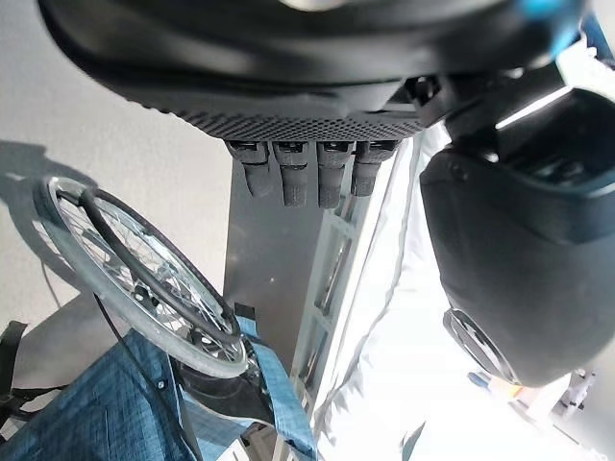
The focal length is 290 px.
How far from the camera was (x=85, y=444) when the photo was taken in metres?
0.39

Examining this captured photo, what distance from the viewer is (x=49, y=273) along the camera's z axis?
0.67m

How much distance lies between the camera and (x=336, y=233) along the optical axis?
0.54m

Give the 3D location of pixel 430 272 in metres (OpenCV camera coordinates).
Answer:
(0.184, 0.056, 0.486)

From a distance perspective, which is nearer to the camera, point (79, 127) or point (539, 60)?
point (539, 60)

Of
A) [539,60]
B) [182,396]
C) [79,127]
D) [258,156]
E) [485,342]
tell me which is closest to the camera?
[539,60]

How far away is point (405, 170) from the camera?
1.439 ft

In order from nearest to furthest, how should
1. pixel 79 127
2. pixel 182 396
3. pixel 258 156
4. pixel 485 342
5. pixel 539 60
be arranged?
1. pixel 539 60
2. pixel 485 342
3. pixel 258 156
4. pixel 182 396
5. pixel 79 127

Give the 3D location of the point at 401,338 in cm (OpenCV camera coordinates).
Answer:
(15.5, 19.2, 56.0)

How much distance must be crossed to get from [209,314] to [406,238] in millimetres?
494

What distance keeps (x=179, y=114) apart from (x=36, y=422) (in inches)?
26.27

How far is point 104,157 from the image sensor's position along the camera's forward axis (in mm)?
674

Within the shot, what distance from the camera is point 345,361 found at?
1.971ft

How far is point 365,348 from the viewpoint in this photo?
0.59m

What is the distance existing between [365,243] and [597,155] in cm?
45.5

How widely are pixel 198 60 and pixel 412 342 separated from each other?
23.93 inches

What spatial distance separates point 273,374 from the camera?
26.61 inches

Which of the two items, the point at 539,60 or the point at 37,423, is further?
the point at 37,423

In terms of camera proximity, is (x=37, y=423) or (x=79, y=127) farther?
(x=79, y=127)

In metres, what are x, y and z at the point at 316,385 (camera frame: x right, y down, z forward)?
(-0.008, 0.317, 0.630)

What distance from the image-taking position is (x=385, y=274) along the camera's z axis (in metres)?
0.52

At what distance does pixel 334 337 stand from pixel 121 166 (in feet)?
2.07

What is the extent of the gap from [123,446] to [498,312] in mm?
489
